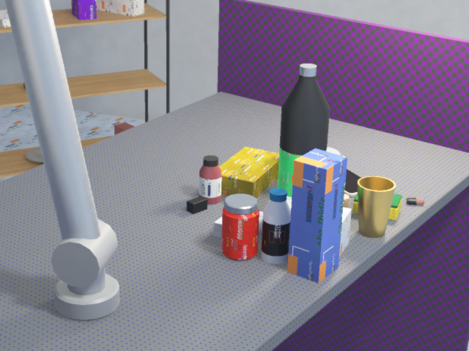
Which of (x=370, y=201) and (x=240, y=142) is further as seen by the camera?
(x=240, y=142)

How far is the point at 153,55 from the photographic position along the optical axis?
14.793 ft

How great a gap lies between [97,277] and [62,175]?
178 millimetres

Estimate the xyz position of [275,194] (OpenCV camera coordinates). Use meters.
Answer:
(0.070, 0.032, 1.551)

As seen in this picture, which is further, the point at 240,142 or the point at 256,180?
the point at 240,142

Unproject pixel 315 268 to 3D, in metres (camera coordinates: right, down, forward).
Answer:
(0.136, 0.156, 1.524)

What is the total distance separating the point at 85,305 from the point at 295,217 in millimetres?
376

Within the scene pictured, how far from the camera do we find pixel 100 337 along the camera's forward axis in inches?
53.71

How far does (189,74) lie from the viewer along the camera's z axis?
4485 mm

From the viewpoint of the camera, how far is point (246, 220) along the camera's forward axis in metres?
1.559

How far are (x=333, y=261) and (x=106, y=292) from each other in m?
0.395

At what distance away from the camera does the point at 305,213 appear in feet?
4.920

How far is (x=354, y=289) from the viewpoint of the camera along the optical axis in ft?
7.930

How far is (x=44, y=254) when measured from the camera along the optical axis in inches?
62.84

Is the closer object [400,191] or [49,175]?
[49,175]

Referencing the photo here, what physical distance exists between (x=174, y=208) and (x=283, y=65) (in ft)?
2.256

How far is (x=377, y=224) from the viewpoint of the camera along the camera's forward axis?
1.675 meters

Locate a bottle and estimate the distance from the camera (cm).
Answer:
(210, 180), 178.4 cm

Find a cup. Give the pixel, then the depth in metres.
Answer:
(374, 205), 1.655 metres
